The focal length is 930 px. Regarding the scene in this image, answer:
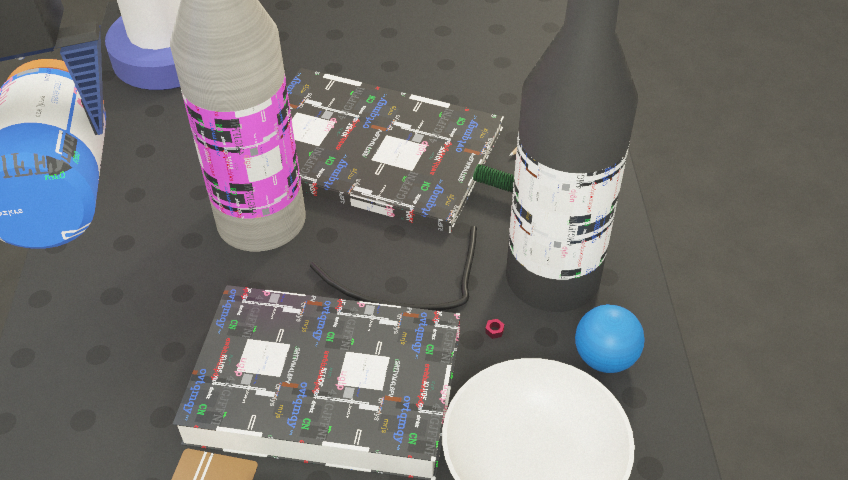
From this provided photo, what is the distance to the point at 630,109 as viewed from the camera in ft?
1.95

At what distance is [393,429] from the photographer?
625 mm

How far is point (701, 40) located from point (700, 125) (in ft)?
0.91

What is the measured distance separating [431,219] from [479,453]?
21.8 centimetres

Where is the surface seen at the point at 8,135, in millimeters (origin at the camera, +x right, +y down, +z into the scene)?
(-246, -62, 551)

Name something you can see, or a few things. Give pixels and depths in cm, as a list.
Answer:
- book (323, 382): 65.1 cm
- jar (46, 157): 54.0 cm

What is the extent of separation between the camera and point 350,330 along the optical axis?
0.68 meters

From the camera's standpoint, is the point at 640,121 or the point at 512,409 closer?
the point at 512,409

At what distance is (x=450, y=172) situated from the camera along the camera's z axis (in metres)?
0.81

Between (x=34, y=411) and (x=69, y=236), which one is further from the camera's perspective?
(x=34, y=411)

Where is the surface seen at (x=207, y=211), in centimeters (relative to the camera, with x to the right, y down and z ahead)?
(-18.6, -2.5, 80.2)

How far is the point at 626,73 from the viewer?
1.927 ft

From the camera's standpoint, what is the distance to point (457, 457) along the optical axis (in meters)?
0.62

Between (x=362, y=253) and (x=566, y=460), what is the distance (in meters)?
0.24

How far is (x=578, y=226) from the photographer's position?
2.141ft

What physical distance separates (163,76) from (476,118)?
305mm

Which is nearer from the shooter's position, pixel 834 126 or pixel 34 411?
pixel 34 411

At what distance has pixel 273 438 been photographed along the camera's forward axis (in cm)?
62.2
